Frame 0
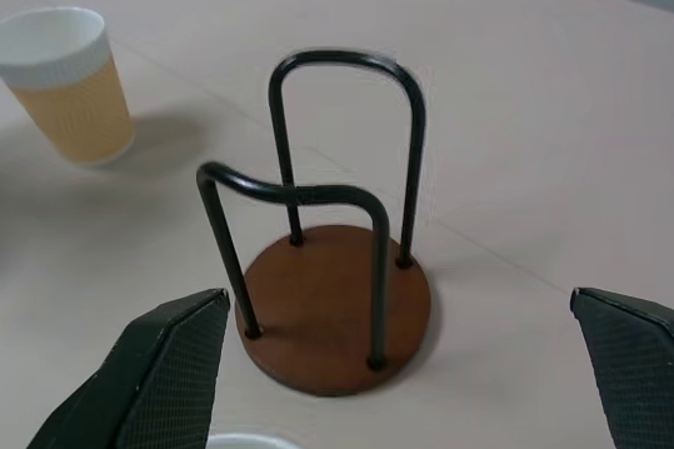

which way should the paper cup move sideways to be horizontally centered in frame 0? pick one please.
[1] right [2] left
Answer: [1]
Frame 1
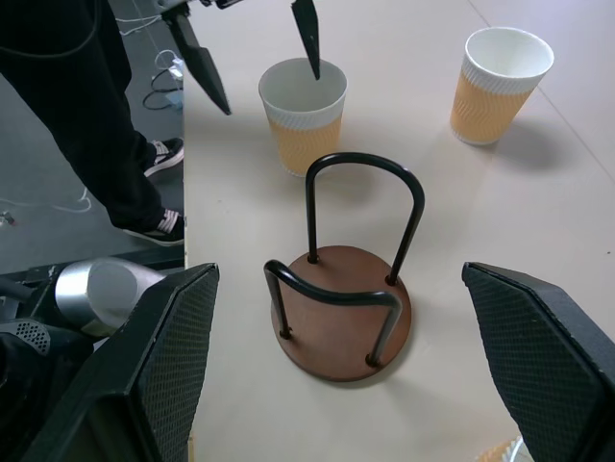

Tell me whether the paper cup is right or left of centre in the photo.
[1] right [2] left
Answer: [1]
